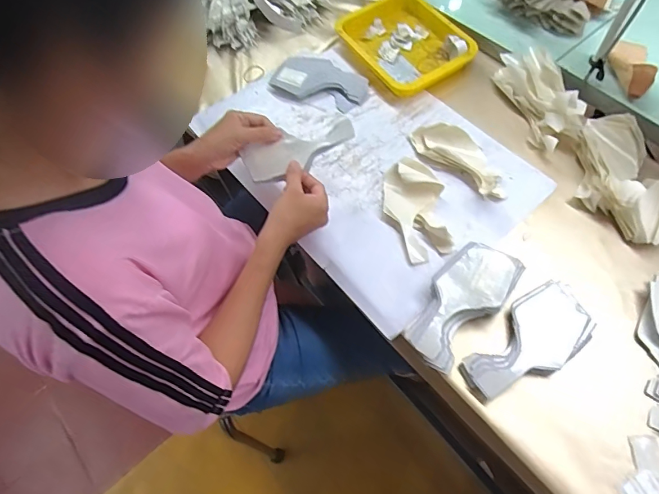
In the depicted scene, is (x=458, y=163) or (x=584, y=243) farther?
(x=458, y=163)

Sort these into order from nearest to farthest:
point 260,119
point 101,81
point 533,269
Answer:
point 101,81
point 533,269
point 260,119

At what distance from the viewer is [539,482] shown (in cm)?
54.0

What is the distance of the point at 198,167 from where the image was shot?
690 mm

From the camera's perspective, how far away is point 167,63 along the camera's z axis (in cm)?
39.7

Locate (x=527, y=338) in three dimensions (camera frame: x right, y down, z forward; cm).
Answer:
(26.9, 12.4, 57.5)

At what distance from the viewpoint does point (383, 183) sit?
746mm

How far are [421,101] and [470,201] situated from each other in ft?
0.756

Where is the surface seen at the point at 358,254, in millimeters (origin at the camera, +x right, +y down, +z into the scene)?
(48, 11, 704)

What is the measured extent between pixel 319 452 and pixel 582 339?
86.3cm

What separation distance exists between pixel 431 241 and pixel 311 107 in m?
0.372

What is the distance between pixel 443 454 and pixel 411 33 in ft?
3.486

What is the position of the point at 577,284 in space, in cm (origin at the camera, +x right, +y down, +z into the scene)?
(37.0, 5.6, 62.5)

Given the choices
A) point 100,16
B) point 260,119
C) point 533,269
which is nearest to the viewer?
point 100,16

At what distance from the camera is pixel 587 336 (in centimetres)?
57.7

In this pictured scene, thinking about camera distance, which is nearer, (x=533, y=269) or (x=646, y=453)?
(x=646, y=453)

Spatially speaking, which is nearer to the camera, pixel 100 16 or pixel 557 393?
pixel 100 16

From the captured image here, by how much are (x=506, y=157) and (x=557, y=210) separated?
0.412 ft

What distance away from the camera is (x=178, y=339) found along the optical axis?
0.456 m

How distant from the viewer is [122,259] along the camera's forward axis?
388 mm

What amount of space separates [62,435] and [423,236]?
135.0 cm

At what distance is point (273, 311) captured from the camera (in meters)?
0.748

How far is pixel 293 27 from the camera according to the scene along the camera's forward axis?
958 millimetres
